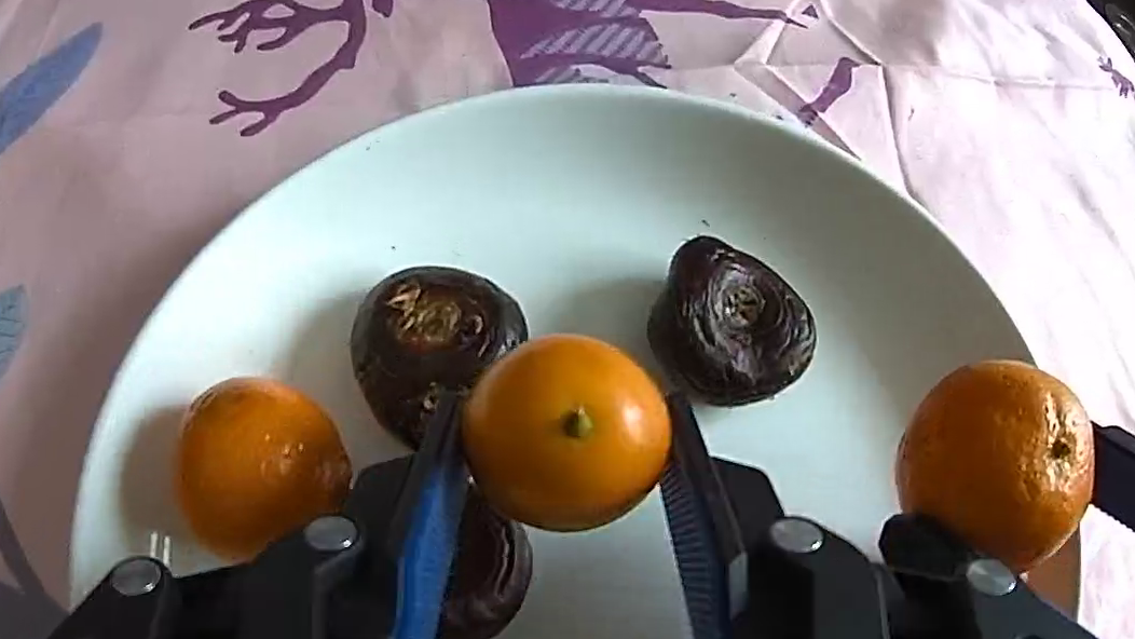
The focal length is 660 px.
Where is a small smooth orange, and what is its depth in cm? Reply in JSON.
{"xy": [569, 430], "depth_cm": 9.2}
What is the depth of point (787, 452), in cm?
16.3
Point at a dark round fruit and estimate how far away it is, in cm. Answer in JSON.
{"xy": [730, 327], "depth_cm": 15.5}
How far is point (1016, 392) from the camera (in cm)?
10.2
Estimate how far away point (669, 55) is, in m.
0.222
